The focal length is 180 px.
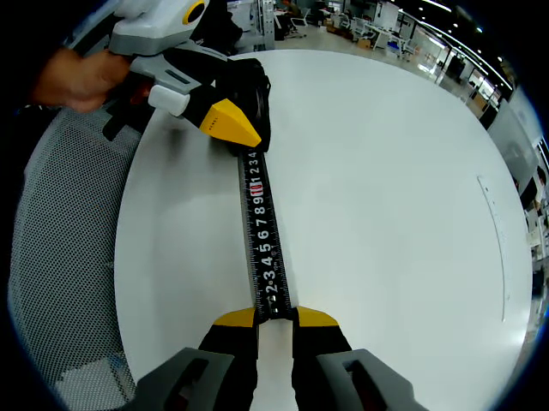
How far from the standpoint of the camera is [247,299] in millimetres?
126

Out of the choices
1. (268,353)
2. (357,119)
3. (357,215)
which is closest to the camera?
(268,353)

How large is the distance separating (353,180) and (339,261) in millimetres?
77

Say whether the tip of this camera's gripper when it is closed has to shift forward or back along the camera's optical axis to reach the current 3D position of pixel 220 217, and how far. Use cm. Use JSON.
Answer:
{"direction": "forward", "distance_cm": 2.3}

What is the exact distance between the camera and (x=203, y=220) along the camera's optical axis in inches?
5.85

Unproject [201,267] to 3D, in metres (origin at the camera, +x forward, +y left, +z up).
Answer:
(0.135, 0.063, -0.041)

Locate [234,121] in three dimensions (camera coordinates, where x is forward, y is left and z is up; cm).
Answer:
(12.4, 3.4, 7.5)

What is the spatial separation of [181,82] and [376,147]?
0.669 ft

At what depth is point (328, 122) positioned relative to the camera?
18.4cm

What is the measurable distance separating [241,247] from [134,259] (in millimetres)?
117

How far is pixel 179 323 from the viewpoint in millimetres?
118

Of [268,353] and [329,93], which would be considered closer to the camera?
[268,353]

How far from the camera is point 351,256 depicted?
135 millimetres

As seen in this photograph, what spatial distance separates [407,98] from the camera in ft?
0.720

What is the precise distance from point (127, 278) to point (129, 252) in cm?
2.8

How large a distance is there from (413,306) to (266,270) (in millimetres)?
140

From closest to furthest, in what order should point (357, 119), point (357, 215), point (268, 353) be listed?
point (268, 353) → point (357, 215) → point (357, 119)

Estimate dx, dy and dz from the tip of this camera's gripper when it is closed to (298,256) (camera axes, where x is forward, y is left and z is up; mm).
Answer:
(11, -12, 31)

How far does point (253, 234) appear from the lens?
0.126 metres

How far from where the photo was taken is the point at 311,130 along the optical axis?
0.180 metres

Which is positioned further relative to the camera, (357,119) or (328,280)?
(357,119)

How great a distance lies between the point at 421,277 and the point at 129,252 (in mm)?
291

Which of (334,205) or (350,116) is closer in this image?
(334,205)

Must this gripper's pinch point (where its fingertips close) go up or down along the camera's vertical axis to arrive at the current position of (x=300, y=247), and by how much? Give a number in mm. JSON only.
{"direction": "up", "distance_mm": 38}

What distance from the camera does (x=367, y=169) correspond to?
0.162m

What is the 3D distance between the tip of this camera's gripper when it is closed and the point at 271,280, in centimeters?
2.5

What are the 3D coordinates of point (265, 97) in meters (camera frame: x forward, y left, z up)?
(0.144, 0.012, 0.114)
